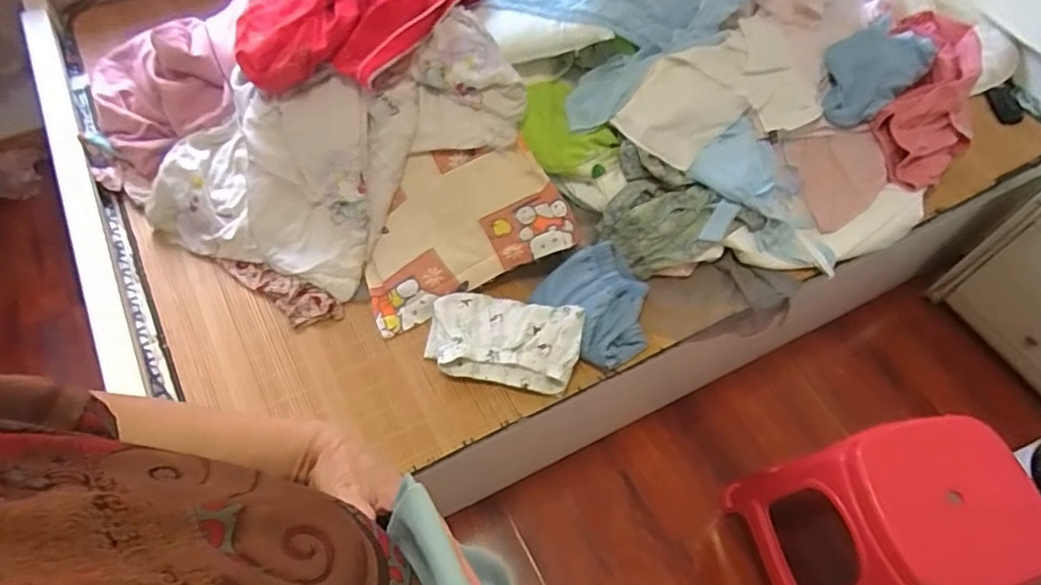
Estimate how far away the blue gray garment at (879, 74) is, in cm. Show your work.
Edges: (825, 119), (928, 38)
True size ≈ 26.9 cm
Apparent size = √((928 - 825)² + (119 - 38)²) = 131 px
Focal length ≈ 610 px
Distance from the camera = focal length × true size / apparent size = 610 × 26.9 / 131 = 125.3 cm
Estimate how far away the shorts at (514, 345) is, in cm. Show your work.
Edges: (428, 333), (580, 355)
True size ≈ 27.1 cm
Apparent size = √((580 - 428)² + (355 - 333)²) = 154 px
Distance from the camera = focal length × true size / apparent size = 610 × 27.1 / 154 = 107.3 cm
